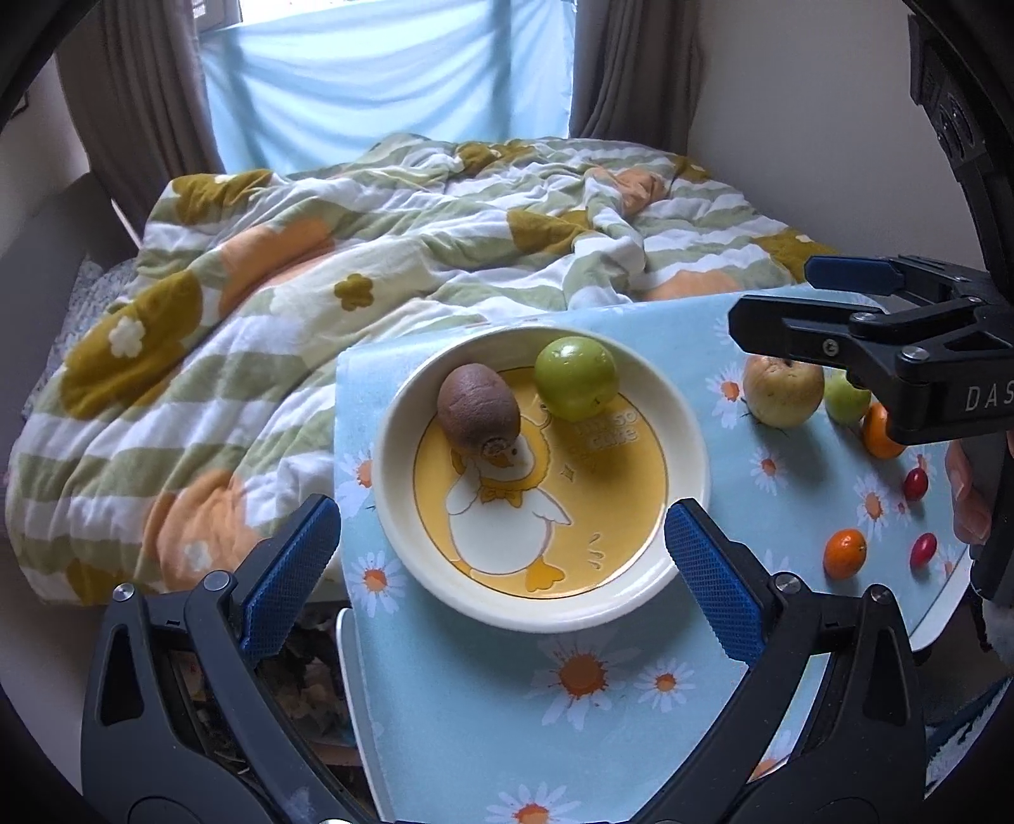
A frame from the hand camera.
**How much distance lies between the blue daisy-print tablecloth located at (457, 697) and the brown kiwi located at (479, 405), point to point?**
7.2 inches

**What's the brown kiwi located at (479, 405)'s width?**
2.0 inches

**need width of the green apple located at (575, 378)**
2.1 inches

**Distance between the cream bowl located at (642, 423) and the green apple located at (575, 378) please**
2.8 inches

